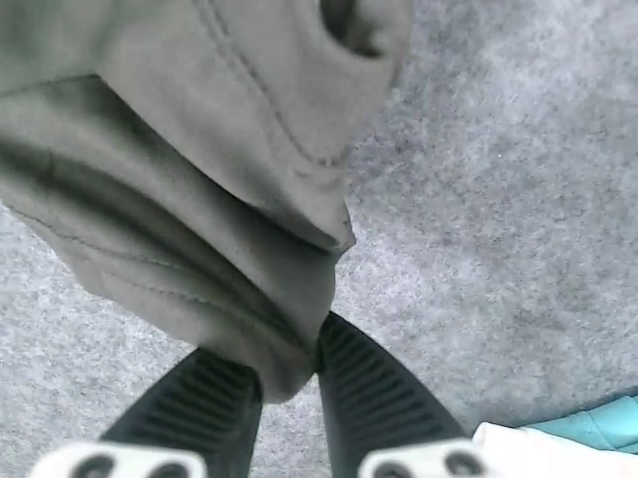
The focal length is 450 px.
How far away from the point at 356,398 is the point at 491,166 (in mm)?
103

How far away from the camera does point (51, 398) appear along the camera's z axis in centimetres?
21.0

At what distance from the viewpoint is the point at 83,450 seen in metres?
0.07

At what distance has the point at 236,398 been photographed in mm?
97

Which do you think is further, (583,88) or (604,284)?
(604,284)

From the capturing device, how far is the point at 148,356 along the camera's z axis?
199 mm

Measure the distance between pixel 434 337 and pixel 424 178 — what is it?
71 millimetres

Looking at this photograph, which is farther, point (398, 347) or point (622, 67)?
point (398, 347)

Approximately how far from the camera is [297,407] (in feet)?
0.69

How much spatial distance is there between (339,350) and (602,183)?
11.9 centimetres

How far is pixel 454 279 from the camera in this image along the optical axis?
0.593 ft

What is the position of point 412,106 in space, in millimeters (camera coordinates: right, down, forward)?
(28, -45, 152)

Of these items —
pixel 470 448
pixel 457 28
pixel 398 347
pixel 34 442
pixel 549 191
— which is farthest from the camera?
pixel 34 442

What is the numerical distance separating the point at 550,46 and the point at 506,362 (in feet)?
0.42

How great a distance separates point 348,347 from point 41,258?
0.448 feet

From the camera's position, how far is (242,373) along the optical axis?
0.11 metres

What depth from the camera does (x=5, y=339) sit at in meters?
0.20

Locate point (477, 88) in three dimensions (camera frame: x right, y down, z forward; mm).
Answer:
(49, -50, 149)

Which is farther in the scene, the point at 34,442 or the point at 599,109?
the point at 34,442

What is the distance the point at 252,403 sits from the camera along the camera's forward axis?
0.339 ft

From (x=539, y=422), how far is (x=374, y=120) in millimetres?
161

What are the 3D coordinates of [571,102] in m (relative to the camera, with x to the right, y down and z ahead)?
(0.081, -0.046, 0.151)

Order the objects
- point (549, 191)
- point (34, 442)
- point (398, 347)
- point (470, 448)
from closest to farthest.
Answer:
point (470, 448) → point (549, 191) → point (398, 347) → point (34, 442)
